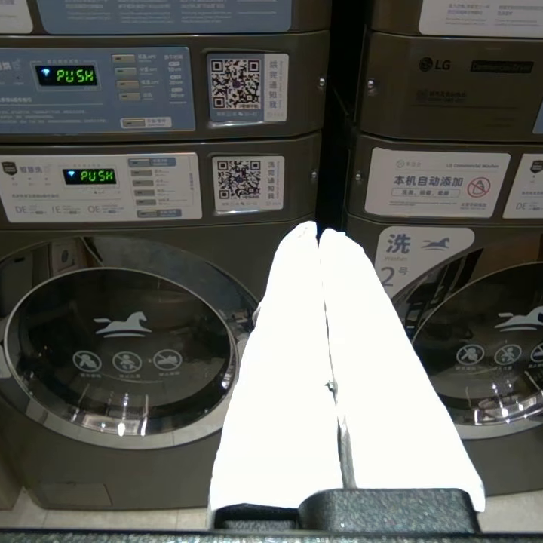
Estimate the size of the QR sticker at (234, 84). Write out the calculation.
Physical size ≈ 6.2 cm
Edge pixels: (211, 84), (261, 84)
Apparent size = 261 - 211 = 50 px
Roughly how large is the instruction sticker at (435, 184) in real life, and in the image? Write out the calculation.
Physical size ≈ 19.2 cm
Edge pixels: (368, 181), (500, 187)
Apparent size = √((500 - 368)² + (187 - 181)²) = 132 px
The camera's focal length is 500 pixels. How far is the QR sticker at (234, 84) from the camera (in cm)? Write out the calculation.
Distance from the camera = focal length · physical size / apparent size = 500 · 6.2 / 50 = 62.0 cm
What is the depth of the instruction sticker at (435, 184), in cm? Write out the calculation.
Distance from the camera = focal length · physical size / apparent size = 500 · 19.2 / 132 = 72.7 cm
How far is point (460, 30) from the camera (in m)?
0.585
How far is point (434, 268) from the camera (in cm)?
81.3
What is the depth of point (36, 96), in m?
0.608
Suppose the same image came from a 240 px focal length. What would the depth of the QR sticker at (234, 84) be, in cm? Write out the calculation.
Distance from the camera = focal length · physical size / apparent size = 240 · 6.2 / 50 = 29.8 cm
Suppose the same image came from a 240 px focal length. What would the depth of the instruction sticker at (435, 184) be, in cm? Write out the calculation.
Distance from the camera = focal length · physical size / apparent size = 240 · 19.2 / 132 = 34.9 cm
